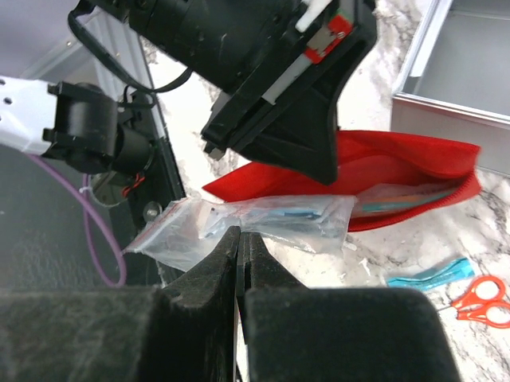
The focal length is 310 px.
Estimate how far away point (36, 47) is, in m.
0.545
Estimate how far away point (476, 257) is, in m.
0.287
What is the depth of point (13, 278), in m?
0.509
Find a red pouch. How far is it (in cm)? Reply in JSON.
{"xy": [374, 158], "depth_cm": 20.8}
